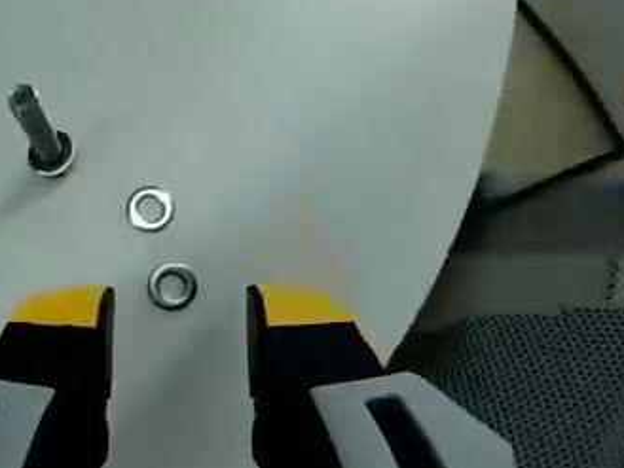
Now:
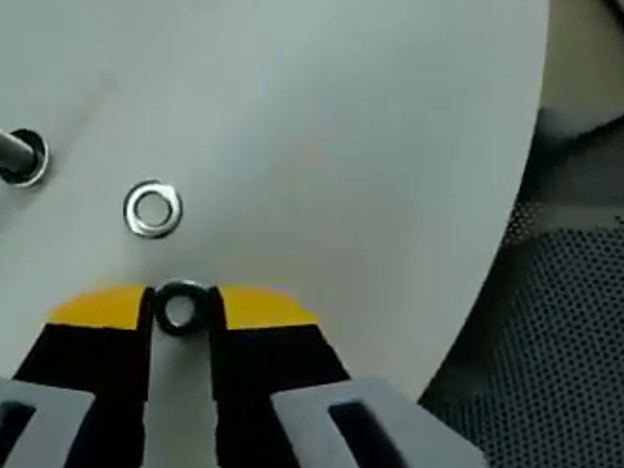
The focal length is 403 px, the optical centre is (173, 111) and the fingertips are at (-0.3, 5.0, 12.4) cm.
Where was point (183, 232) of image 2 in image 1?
[173, 229]
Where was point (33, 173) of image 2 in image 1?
[58, 165]
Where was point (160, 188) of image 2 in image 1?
[158, 193]
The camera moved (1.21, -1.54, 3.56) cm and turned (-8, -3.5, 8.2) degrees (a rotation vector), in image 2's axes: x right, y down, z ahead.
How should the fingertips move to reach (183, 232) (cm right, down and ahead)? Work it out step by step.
Match in image 1: (173, 229)
Lens distortion: small
Corrected for the turn = (173, 229) rotated by (8, 3.5, -8.2) degrees = (210, 167)
Shift in y = 167 - 232 = -65 px
Pixels from centre = 167 - 111 = 56 px
Depth = (focal length * move down - pixels from centre * move ahead) / shift = (403 * (-1.54) - 56 * 3.56) / (-65) = (-620.62 - 199.36) / (-65) = -819.98 / (-65) = 12.6 cm
Right of the camera = (x - centre x) * depth / focal length = (183 - 173) * 12.6 / 403 = 0.3 cm
Down from the camera = (y - centre y) * depth / focal length = (232 - 111) * 12.6 / 403 = 3.8 cm
From the fingertips = (right, down, depth) - fingertips = (0.3, 3.8, 12.6) - (-0.3, 5.0, 12.4) = (0.6, -1.2, 0.2) cm
If I closed now, would that point be between the fingertips? maybe
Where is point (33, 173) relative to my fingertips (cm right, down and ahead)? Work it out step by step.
Match in image 1: (58, 165)
Lens distortion: small
Corrected for the turn = (58, 165) rotated by (8, 3.5, -8.2) degrees = (90, 122)
Shift in x = 90 - 33 = 57 px
Pixels from centre = 90 - 173 = -83 px
Depth = (focal length * move right - pixels from centre * move ahead) / shift = (403 * 1.21 - (-83) * 3.56) / 57 = (487.63 - (-295.48)) / 57 = 783.11 / 57 = 13.7 cm
Right of the camera ~ -5.0 cm
Down from the camera ~ 2.2 cm
From the fingertips = (right, down, depth) - fingertips = (-5.0, 2.2, 13.7) - (-0.3, 5.0, 12.4) = (-4.7, -2.8, 1.3) cm
If I closed now, would that point be between the fingertips? no
